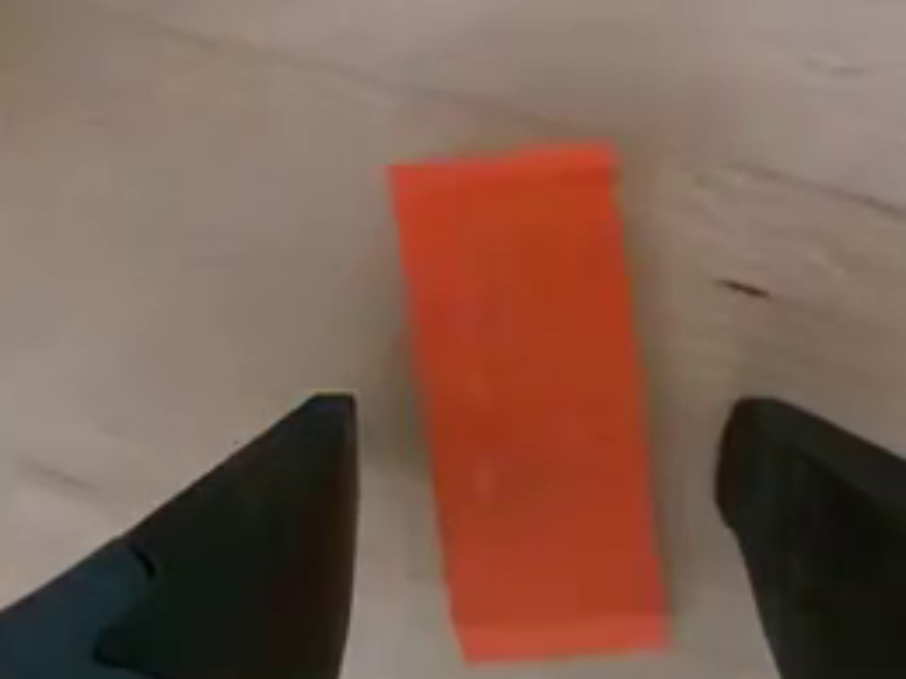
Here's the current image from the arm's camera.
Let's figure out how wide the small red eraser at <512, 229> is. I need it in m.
0.020

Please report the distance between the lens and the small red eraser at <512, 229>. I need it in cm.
10.3

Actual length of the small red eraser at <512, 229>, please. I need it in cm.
4.7

